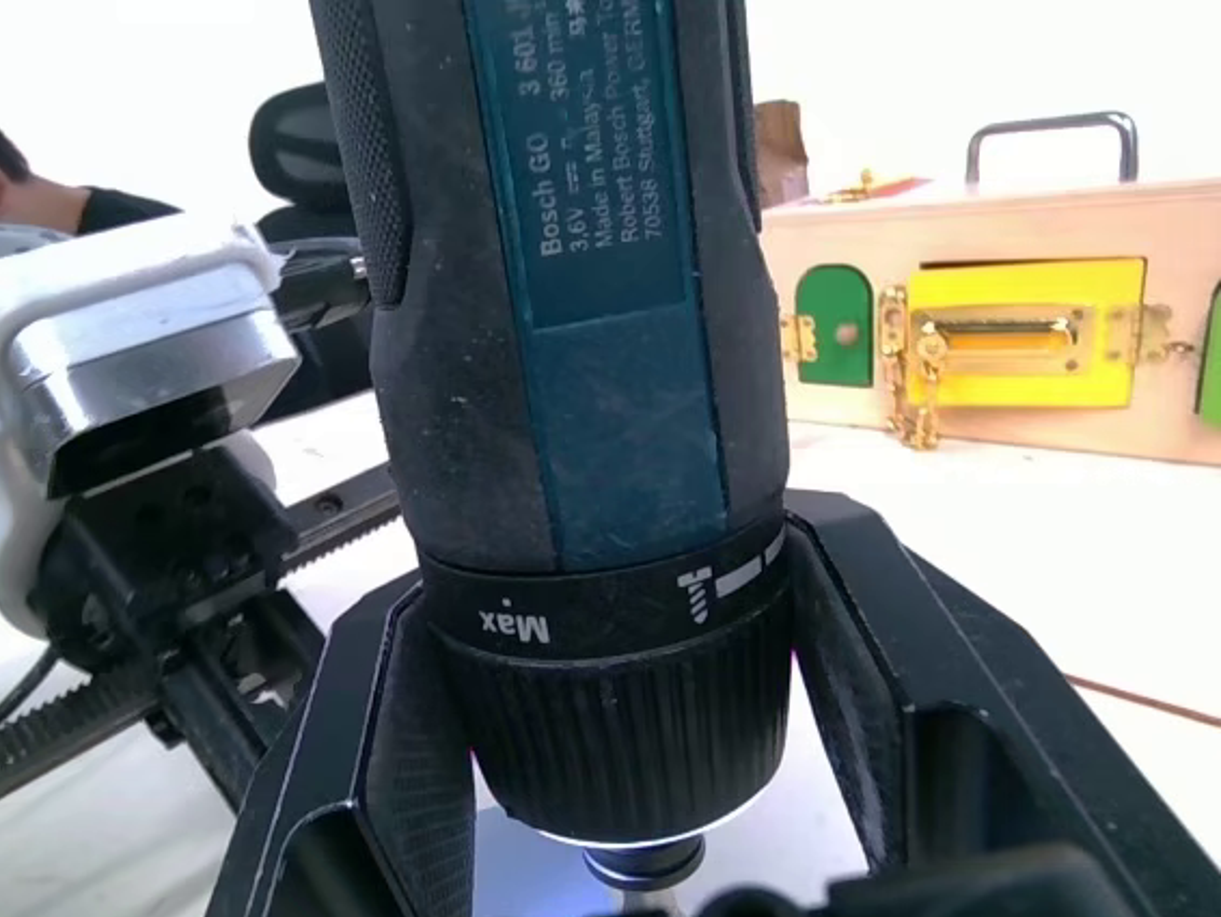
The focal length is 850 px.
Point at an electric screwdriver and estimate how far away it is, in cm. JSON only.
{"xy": [553, 167], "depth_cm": 6.2}
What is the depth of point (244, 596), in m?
0.164
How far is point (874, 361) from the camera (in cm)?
42.1
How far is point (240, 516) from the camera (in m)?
0.169
